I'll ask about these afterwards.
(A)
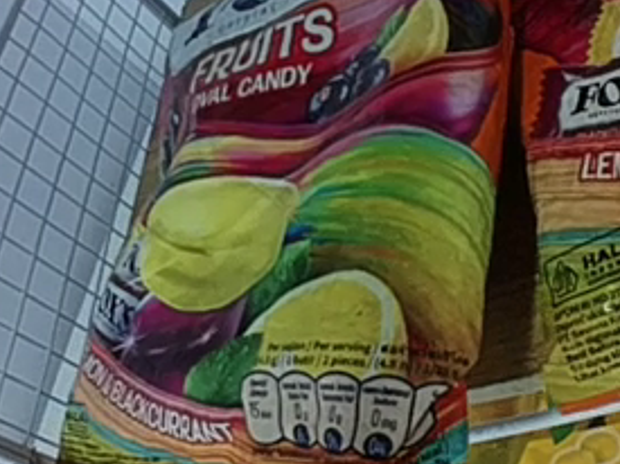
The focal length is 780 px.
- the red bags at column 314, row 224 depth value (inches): 5.9
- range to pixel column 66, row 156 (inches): 28.2
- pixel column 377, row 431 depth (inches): 4.9
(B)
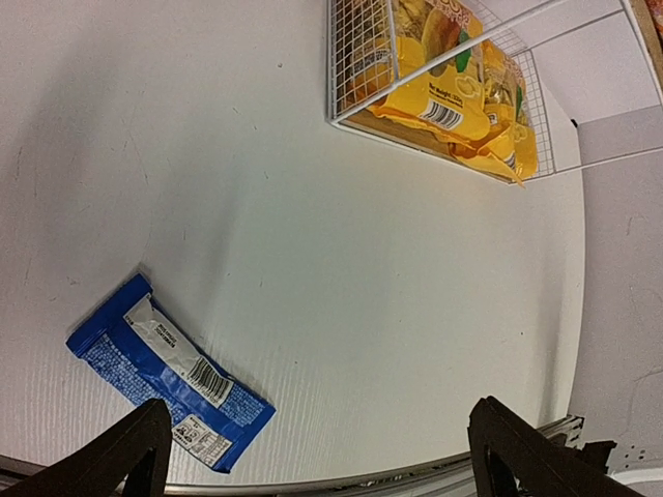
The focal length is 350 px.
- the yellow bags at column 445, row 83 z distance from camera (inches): 10.4
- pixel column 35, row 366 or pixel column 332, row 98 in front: pixel column 35, row 366
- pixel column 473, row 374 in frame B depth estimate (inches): 14.7
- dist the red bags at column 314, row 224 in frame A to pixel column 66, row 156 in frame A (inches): 24.3
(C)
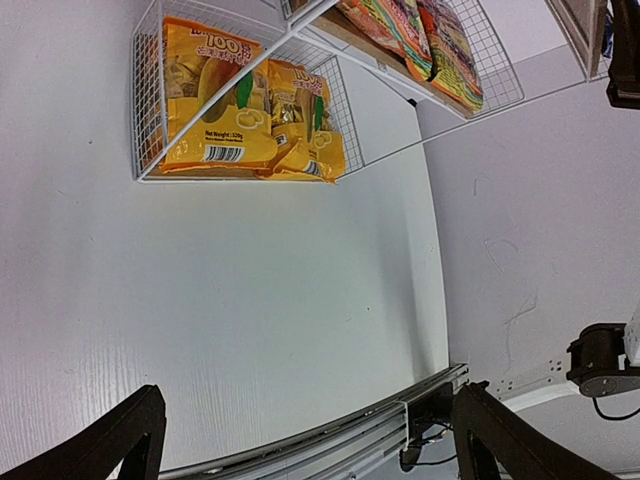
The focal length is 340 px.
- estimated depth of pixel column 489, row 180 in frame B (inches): 16.5
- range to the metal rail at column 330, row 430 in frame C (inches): 16.9
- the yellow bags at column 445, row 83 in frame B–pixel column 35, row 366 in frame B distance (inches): 14.4
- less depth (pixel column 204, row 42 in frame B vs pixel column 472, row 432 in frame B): pixel column 472, row 432 in frame B
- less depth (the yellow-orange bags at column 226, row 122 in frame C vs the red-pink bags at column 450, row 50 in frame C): red-pink bags
